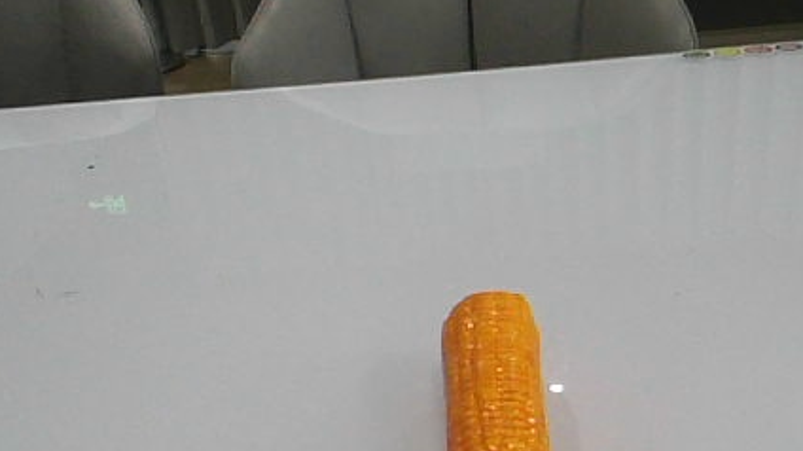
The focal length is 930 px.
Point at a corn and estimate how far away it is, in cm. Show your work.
Position in the image: (497, 391)
Edge pixels: (448, 413), (544, 404)
Apparent span = √((544 - 448)² + (413 - 404)²) = 96 px
Real span ≈ 3.8 cm
Distance from the camera = focal length × real span / apparent span = 930 × 3.8 / 96 = 36.8 cm
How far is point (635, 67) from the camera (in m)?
0.85
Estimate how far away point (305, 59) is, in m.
0.98
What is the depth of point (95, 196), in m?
0.68
